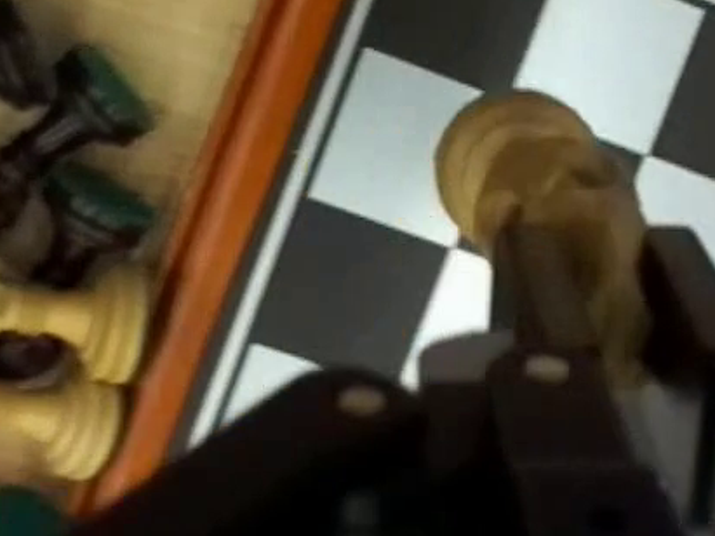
**I need to know: is pixel 380,510 over 200 mm from the camera?**
No

**Depth to pixel 611,61, please. I need it in mm.**
About 327 mm

**Could you estimate how far pixel 157,430 is from the camera? I need it in mm.**
About 329 mm

**How far back from the lens is pixel 120,63? I need it in mm.**
About 328 mm

**How much farther than pixel 691,261 is pixel 2,21 from the camera? I need it in mm.**
About 147 mm

**how far is pixel 2,21 from pixel 9,378 in real life
I need it in mm.**
About 88 mm

